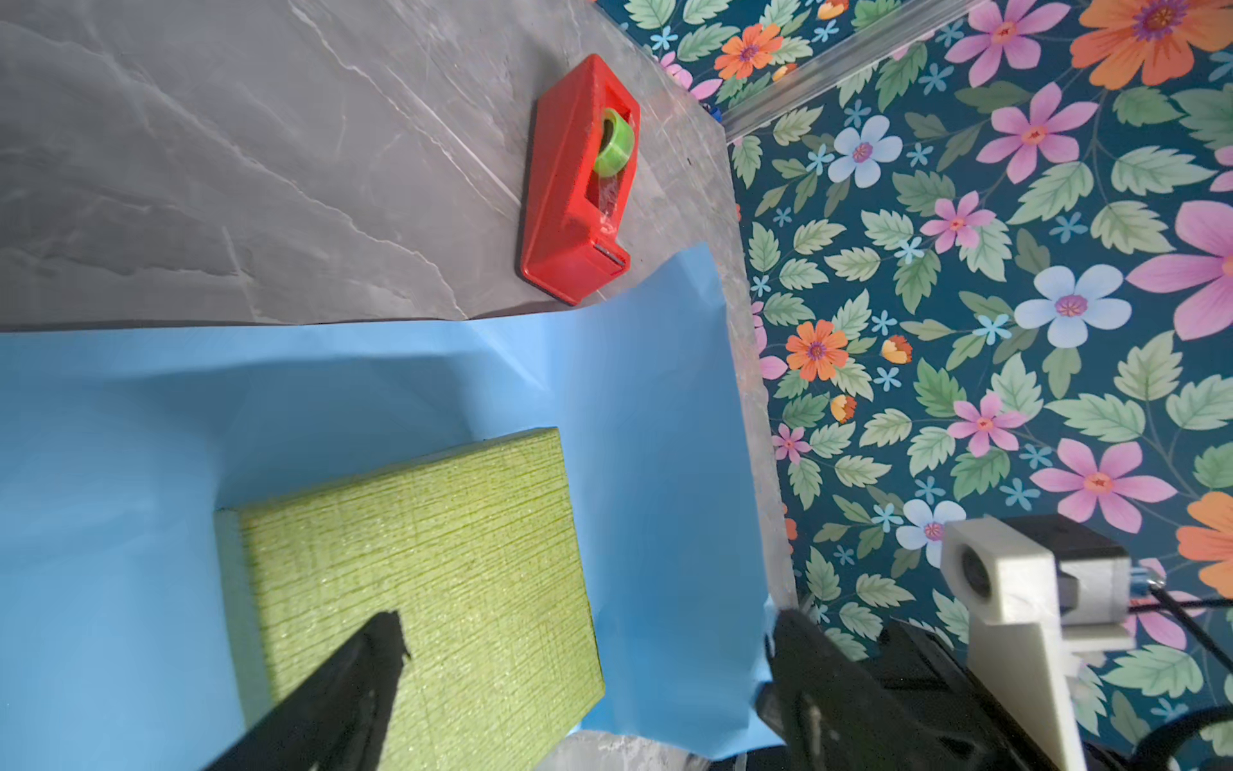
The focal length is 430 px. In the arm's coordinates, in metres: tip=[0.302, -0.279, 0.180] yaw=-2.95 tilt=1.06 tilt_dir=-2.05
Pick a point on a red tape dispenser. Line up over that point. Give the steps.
Red tape dispenser: at (584, 146)
Where the gripper would land: (395, 598)
Gap right in the picture ~ 0.100 m
Gap up in the picture ~ 0.259 m
Picture right, in the arm's axes = (cos(yaw), sin(yaw)) = (cos(-2.95), sin(-2.95)) = (-0.982, -0.190)
Picture up, in the arm's axes = (-sin(yaw), cos(yaw)) = (0.190, -0.982)
Move = gap right * picture right + gap up * picture up = 0.100 * (-0.982, -0.190) + 0.259 * (0.190, -0.982) = (-0.049, -0.273) m
Target = tip + move = (0.302, -0.279) + (-0.049, -0.273) = (0.253, -0.552) m
Distance to move = sqrt((-0.049)**2 + (-0.273)**2) = 0.277 m
Already lined up (within 0.02 m)? 0.277 >= 0.02, so no
